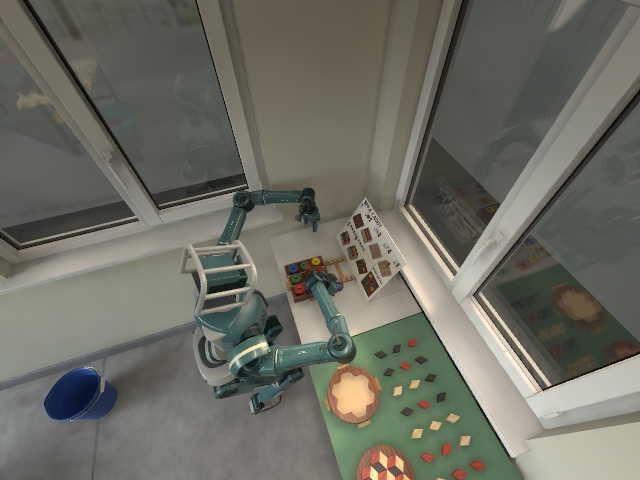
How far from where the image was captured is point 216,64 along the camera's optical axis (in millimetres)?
1038

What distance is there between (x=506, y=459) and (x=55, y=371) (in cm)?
262.5

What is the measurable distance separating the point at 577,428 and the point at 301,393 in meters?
1.459

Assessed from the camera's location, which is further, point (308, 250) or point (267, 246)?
point (267, 246)

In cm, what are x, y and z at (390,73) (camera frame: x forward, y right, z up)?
(114.7, 27.1, 63.9)

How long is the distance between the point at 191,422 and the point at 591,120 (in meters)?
2.276

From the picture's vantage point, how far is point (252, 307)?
1111 mm

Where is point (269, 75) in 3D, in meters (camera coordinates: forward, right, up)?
(1.062, -0.180, 0.585)

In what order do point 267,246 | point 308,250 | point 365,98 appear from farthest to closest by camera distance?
1. point 267,246
2. point 308,250
3. point 365,98

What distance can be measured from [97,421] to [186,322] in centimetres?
74.1

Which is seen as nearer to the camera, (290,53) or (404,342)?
(290,53)

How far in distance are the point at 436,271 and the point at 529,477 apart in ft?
2.536

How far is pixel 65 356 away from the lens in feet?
6.381

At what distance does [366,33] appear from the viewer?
3.487 ft

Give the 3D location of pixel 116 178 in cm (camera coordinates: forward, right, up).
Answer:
(125.0, -85.1, 25.7)

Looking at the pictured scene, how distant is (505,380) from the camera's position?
1.091 m

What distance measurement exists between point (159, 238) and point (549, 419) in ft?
5.641

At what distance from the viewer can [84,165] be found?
9.183ft

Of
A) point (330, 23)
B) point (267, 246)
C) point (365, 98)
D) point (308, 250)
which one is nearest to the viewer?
point (330, 23)

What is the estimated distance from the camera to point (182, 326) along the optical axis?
212.0 centimetres

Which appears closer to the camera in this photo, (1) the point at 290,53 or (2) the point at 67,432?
(1) the point at 290,53

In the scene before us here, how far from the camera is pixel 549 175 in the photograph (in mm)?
724

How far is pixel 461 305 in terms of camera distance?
4.017 ft
